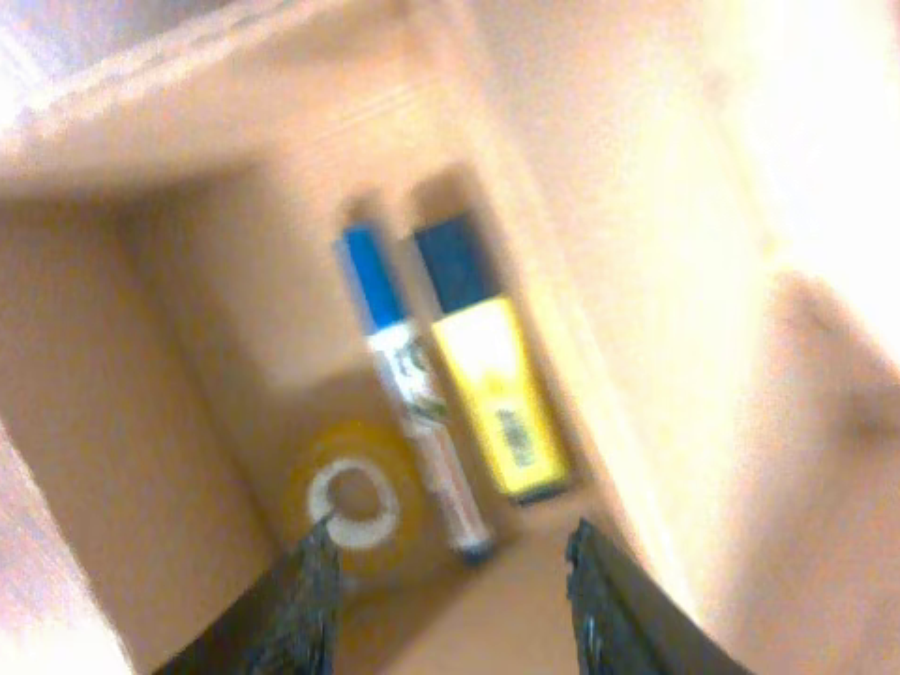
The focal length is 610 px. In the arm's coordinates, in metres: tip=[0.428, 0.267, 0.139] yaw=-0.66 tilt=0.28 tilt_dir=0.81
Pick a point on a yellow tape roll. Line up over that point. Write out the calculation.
Yellow tape roll: pixel (360, 456)
Where the gripper would land: (448, 368)
Offset right in the picture ≈ -0.033 m
Offset up in the picture ≈ -0.032 m
Picture right, in the arm's axes = (cos(yaw), sin(yaw)) = (cos(-0.66), sin(-0.66)) = (0.790, -0.613)
Picture up, in the arm's axes = (-sin(yaw), cos(yaw)) = (0.613, 0.790)
Move = offset right · picture right + offset up · picture up = -0.033 · (0.790, -0.613) + (-0.032) · (0.613, 0.790) = (-0.046, -0.005) m
Target = tip + move = (0.428, 0.267) + (-0.046, -0.005) = (0.382, 0.262) m
Length of the move = √((-0.046)² + (-0.005)²) = 0.046 m
Lined up to begin with (within 0.02 m)? 0.046 ≥ 0.02, so no
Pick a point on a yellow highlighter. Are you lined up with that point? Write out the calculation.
Yellow highlighter: pixel (477, 330)
Where the gripper would land: (448, 368)
Offset right in the picture ≈ 0.011 m
Offset up in the picture ≈ 0.017 m
Picture right, in the arm's axes = (cos(yaw), sin(yaw)) = (cos(-0.66), sin(-0.66)) = (0.790, -0.613)
Picture up, in the arm's axes = (-sin(yaw), cos(yaw)) = (0.613, 0.790)
Move = offset right · picture right + offset up · picture up = 0.011 · (0.790, -0.613) + 0.017 · (0.613, 0.790) = (0.019, 0.007) m
Target = tip + move = (0.428, 0.267) + (0.019, 0.007) = (0.447, 0.274) m
Length of the move = √(0.019² + 0.007²) = 0.02025 m
Lined up (within 0.02 m)? 0.02025 ≥ 0.02, so no
